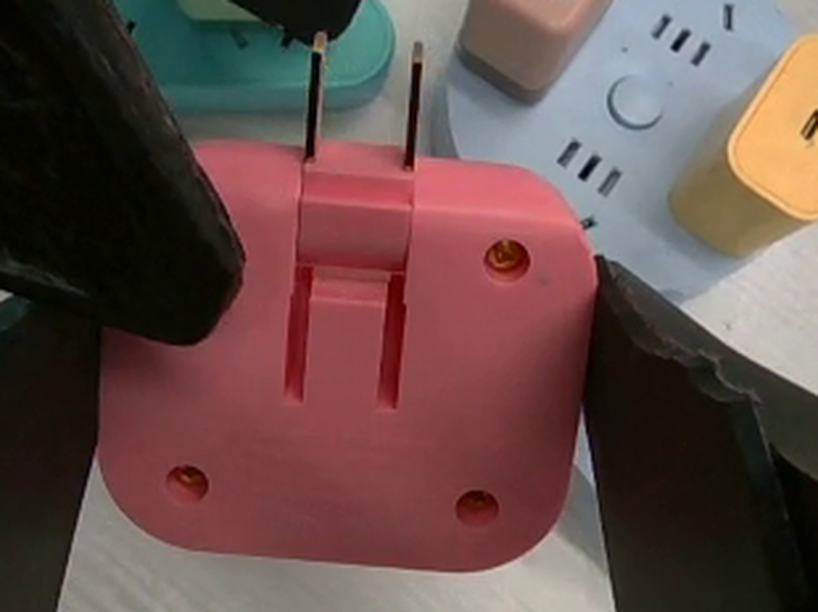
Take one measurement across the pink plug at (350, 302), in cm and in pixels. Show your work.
Actual size ≈ 5.8 cm
Edges: (329, 560), (364, 142)
Apparent size = √((364 - 329)² + (560 - 142)²) = 419 px
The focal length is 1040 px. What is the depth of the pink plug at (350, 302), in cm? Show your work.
Distance from the camera = focal length · actual size / apparent size = 1040 · 5.8 / 419 = 14.4 cm
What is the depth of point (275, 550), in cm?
14.2
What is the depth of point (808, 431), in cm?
8.6
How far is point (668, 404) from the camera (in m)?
0.10
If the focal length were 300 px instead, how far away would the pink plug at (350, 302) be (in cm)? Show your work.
Distance from the camera = focal length · actual size / apparent size = 300 · 5.8 / 419 = 4.2 cm
